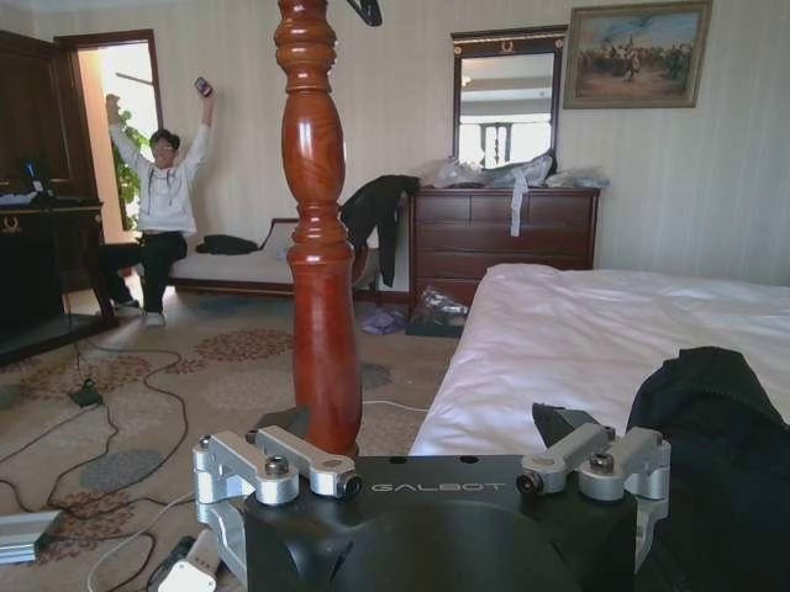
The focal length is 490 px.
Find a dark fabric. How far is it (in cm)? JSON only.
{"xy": [372, 209], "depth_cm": 288.3}
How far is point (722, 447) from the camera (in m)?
0.381
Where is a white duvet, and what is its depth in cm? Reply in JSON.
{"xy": [574, 339], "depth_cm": 91.8}
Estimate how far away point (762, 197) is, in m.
3.138
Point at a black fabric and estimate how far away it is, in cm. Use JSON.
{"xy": [215, 243], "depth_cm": 381.3}
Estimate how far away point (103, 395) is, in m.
2.165
